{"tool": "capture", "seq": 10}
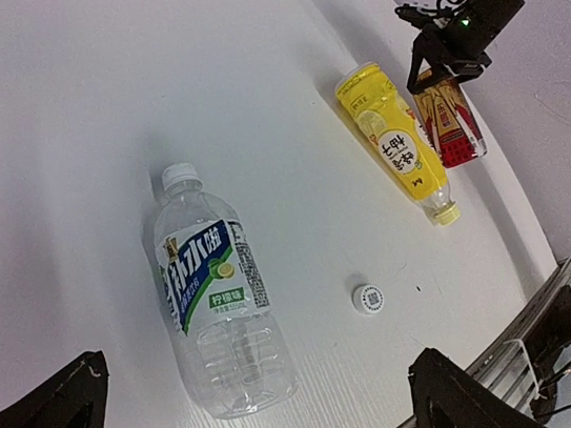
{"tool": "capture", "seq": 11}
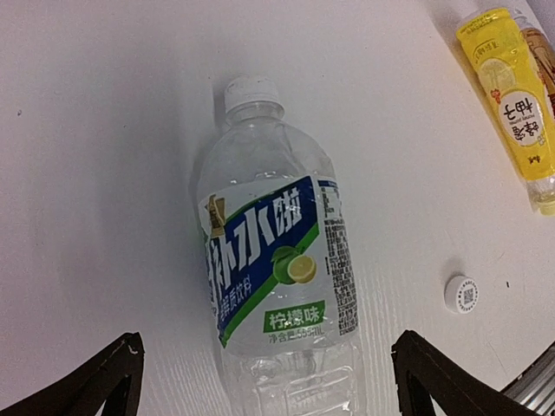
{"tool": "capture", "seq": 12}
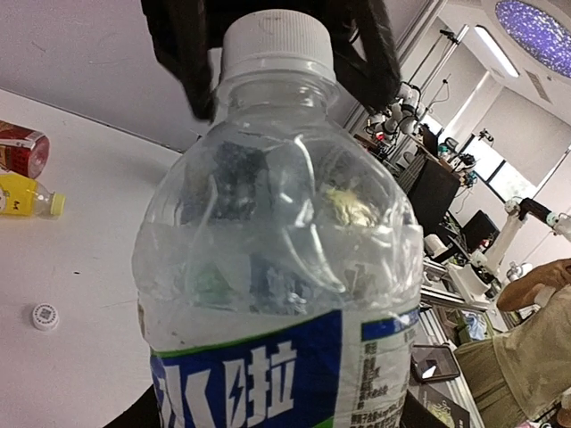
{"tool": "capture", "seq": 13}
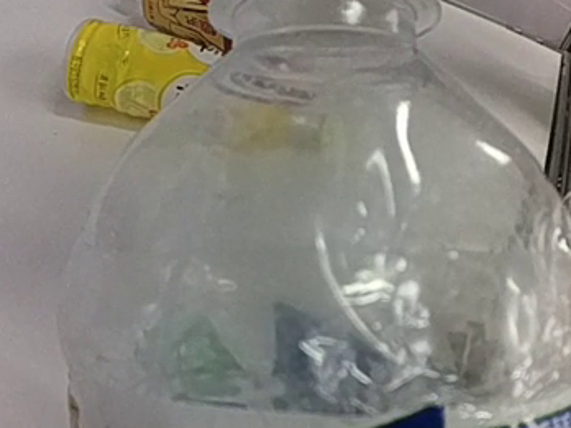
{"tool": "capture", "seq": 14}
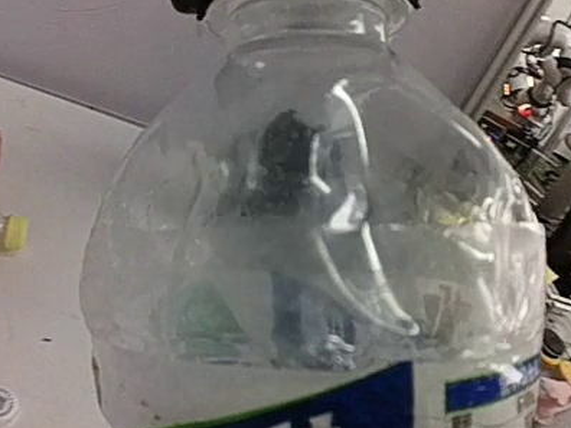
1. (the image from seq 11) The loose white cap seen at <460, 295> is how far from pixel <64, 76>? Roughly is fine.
0.34m.
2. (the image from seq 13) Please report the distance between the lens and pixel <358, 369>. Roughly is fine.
0.04m.
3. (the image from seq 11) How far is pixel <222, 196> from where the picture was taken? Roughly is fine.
0.12m.
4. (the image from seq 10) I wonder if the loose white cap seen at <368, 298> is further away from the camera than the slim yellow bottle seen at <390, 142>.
No.
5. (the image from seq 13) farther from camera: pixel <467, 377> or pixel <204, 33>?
Pixel <204, 33>.
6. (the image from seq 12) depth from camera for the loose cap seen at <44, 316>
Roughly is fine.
0.24m.
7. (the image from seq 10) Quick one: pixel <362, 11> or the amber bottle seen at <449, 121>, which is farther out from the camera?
Pixel <362, 11>.
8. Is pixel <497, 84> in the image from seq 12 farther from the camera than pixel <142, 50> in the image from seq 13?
Yes.
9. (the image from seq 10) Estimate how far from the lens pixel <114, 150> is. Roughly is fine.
0.31m.
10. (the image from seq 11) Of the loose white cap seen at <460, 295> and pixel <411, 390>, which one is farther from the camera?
The loose white cap seen at <460, 295>.
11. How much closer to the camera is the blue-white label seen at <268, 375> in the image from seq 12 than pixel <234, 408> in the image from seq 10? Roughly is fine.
0.16m.
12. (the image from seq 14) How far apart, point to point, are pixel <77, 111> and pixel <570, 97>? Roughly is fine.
2.02m.
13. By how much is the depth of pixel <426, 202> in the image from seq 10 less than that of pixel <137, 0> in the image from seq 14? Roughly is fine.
0.18m.
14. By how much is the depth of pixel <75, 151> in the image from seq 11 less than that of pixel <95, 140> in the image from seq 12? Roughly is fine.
0.35m.
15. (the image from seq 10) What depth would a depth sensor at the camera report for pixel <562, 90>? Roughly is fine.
0.49m.
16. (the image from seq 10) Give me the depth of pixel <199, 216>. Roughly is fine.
0.25m.
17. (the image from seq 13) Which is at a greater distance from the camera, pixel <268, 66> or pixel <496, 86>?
Pixel <496, 86>.
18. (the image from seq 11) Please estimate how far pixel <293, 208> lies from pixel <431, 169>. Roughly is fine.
0.15m.
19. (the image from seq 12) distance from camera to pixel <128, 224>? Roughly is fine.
0.42m.
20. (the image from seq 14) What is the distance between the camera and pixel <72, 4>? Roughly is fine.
0.59m.
